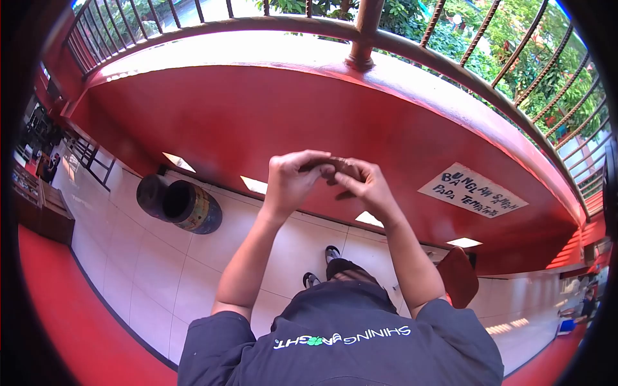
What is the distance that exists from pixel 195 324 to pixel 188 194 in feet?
3.124

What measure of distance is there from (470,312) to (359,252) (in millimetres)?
1223

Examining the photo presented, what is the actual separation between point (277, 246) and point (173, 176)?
122.2 cm

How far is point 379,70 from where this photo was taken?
0.372 meters

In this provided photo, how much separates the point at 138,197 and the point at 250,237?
4.416ft

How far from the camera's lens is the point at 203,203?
3.585ft

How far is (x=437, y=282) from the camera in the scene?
0.304m

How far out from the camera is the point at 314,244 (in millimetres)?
1415

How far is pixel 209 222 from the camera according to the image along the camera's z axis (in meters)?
1.208

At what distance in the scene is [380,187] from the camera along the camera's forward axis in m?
0.324

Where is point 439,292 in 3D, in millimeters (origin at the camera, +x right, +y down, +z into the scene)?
(248, 204, 303)

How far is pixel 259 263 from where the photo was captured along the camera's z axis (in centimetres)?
34.3

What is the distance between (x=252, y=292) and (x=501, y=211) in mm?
981

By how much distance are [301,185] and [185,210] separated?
1.020 m

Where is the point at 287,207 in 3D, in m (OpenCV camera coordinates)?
(-0.047, 0.025, 0.319)

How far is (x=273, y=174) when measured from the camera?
0.312 m

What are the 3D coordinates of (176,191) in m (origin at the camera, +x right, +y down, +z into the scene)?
(-0.871, -0.001, 1.016)

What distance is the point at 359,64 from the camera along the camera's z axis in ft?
1.171
